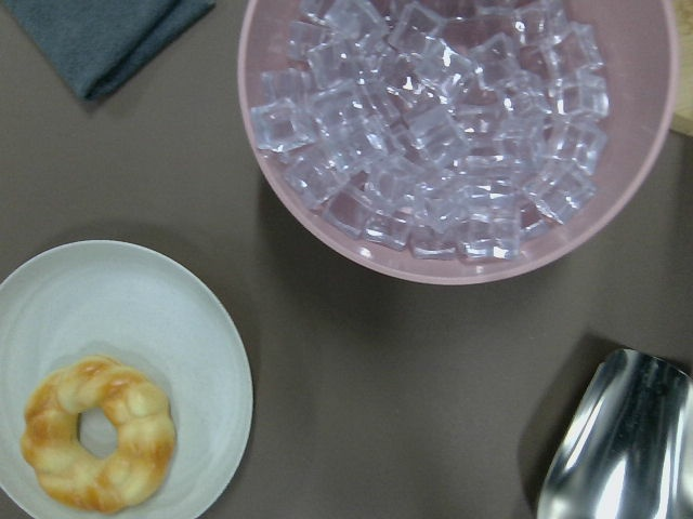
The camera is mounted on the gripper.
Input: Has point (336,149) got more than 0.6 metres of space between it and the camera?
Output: no
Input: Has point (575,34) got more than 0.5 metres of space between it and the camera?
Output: no
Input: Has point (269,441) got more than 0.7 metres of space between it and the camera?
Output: no
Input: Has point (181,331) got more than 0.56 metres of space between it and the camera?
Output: no
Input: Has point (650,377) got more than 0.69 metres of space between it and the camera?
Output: no
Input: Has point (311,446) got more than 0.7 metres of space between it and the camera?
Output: no
